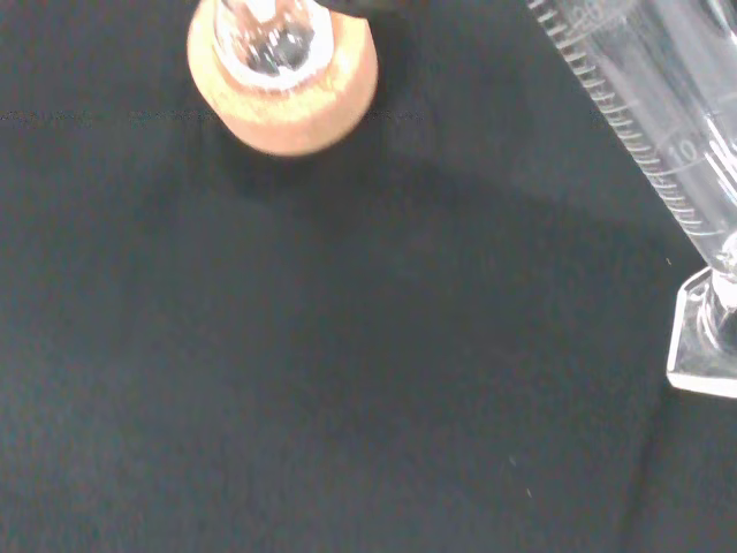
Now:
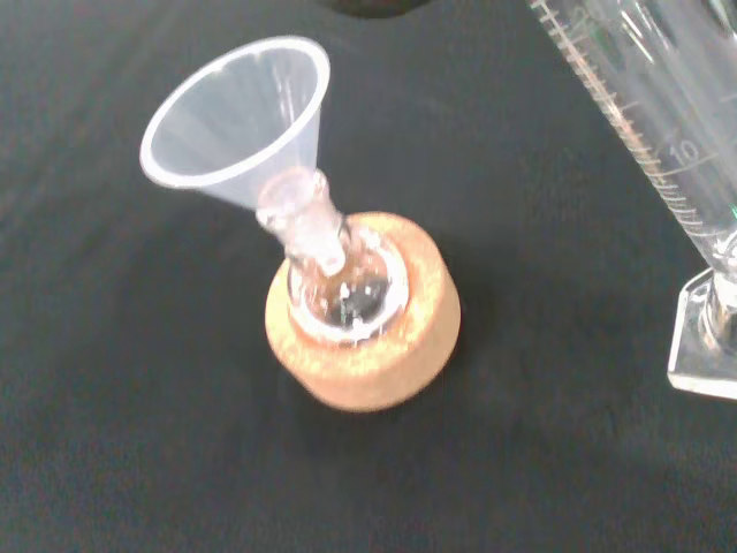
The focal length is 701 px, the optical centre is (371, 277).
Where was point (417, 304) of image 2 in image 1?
[344, 57]
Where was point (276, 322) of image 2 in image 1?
[201, 64]
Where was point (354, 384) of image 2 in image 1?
[282, 129]
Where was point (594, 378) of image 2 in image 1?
[493, 126]
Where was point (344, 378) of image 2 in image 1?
[274, 123]
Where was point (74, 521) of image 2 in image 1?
[10, 252]
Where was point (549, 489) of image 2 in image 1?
[450, 218]
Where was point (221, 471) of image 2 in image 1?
[154, 207]
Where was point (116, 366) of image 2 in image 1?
[24, 105]
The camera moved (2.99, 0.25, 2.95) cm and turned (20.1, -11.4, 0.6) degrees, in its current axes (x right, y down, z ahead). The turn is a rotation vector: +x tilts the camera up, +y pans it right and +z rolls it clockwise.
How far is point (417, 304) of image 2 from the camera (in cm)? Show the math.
Same point in image 1: (344, 57)
Lens distortion: small
Without the rotation = (344, 57) rotated by (-20.1, 11.4, -0.6) degrees = (483, 309)
Parallax in x = 483 - 417 = 66 px
Pixels from centre = 483 - 371 = 112 px
Depth = (focal length · move right - pixels from centre · move ahead) / parallax = (701 · 2.99 - 112 · 2.95) / 66 = (2095.99 - 330.4) / 66 = 1765.59 / 66 = 26.8 cm
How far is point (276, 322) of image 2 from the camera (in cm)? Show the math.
Same point in image 1: (201, 64)
Lens distortion: small
Without the rotation = (201, 64) rotated by (-20.1, 11.4, -0.6) degrees = (348, 320)
Parallax in x = 348 - 276 = 72 px
Pixels from centre = 348 - 371 = -23 px
Depth = (focal length · move right - pixels from centre · move ahead) / parallax = (701 · 2.99 - (-23) · 2.95) / 72 = (2095.99 - (-67.85)) / 72 = 2163.84 / 72 = 30.1 cm
